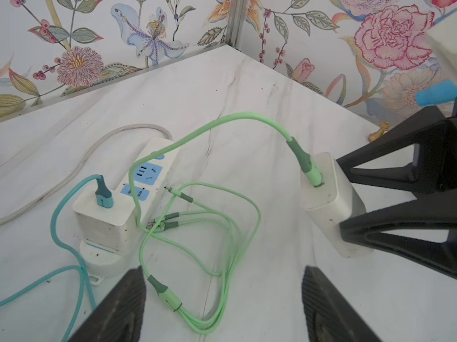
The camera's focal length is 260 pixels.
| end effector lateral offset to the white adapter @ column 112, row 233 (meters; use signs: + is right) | -0.108 |
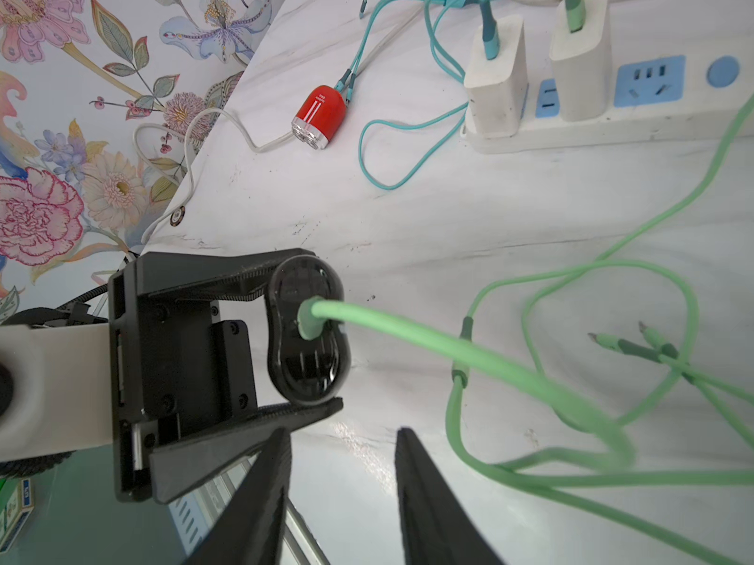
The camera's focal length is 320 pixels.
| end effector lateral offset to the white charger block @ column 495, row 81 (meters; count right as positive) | 0.102 |
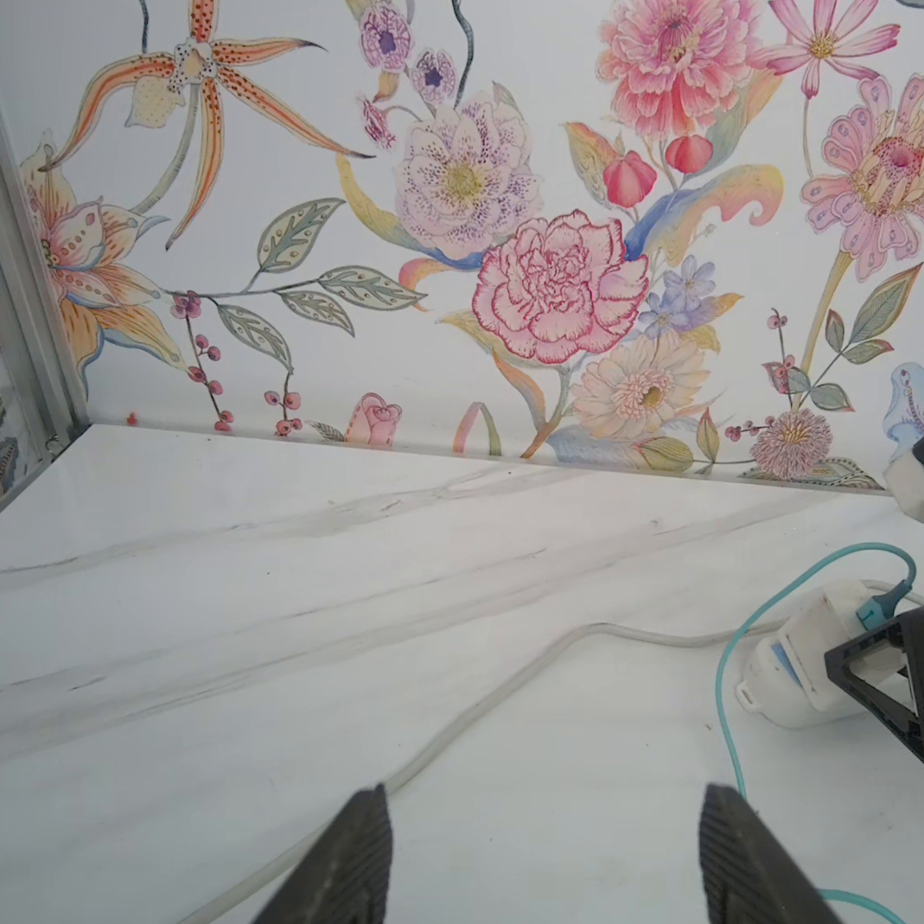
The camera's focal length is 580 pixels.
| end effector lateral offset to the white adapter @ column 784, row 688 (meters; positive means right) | 0.144 |
